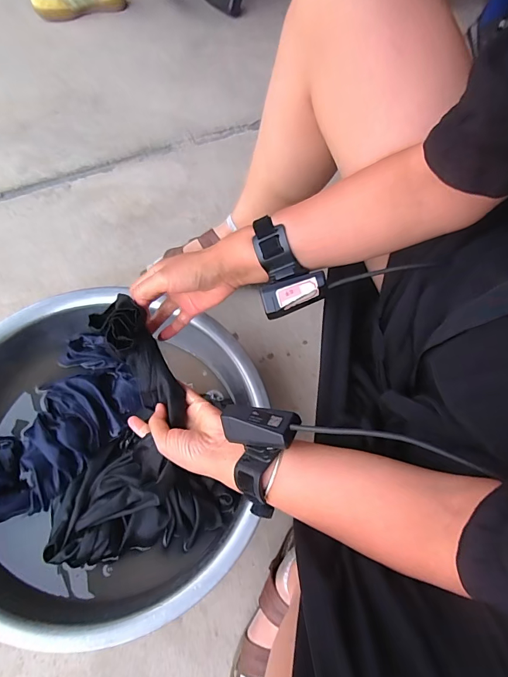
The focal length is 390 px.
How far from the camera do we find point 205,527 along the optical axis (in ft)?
1.655

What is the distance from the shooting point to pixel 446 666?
0.700ft

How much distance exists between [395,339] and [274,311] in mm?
137

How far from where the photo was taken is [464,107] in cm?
31.0

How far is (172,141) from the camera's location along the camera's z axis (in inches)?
37.86

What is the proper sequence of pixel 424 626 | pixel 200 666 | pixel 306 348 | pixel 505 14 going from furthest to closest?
pixel 505 14
pixel 306 348
pixel 200 666
pixel 424 626

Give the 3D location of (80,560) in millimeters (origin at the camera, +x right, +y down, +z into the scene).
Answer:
(-226, 291, 474)

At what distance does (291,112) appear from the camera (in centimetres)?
47.0

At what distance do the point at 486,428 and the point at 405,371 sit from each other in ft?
0.369

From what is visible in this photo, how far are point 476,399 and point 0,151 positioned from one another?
1056mm

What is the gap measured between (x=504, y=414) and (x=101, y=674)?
1.937 feet

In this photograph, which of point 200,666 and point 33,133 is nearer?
point 200,666

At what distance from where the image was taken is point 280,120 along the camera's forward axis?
490 mm

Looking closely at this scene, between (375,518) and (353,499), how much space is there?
2.1 cm

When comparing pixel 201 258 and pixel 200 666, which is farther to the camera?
pixel 200 666

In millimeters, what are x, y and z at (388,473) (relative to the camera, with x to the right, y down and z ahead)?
(108, 110, 302)

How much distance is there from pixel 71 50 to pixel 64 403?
102.5 centimetres

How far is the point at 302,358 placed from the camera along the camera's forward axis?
71.0cm

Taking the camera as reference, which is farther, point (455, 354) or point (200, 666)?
point (200, 666)

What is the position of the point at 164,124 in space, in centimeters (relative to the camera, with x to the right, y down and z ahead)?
(-21.4, -50.2, 98.2)

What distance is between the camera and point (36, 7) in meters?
1.158

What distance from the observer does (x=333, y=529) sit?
30.9 cm

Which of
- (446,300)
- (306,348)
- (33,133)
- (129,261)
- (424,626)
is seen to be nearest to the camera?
(424,626)
